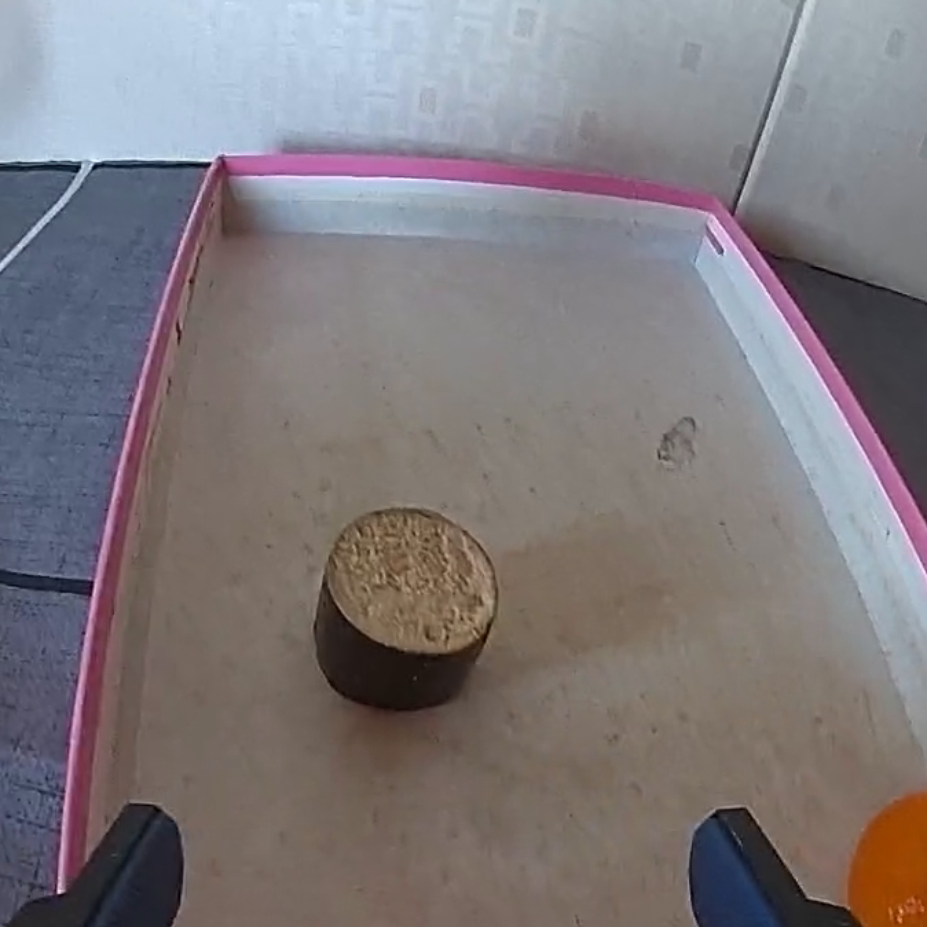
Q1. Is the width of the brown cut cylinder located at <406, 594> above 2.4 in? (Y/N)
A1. N

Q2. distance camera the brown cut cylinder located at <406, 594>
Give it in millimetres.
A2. 159 mm

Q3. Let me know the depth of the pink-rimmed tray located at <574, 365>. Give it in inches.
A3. 9.9 in

